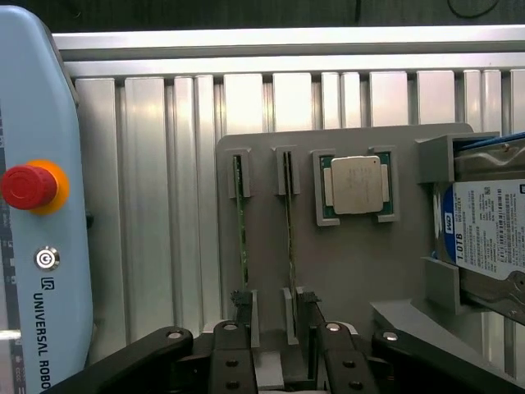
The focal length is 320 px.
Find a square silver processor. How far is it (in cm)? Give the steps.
Location: (356, 174)
Opposite edges: (355, 157), (359, 213)
Size in pixels = sqrt((359 - 355)**2 + (213 - 157)**2) = 56 px
Physical size ~ 4.3 cm
Depth = focal length * physical size / size in pixels = 320 * 4.3 / 56 = 24.6 cm
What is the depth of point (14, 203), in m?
0.20
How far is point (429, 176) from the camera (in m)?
0.25
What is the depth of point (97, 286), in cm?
26.1
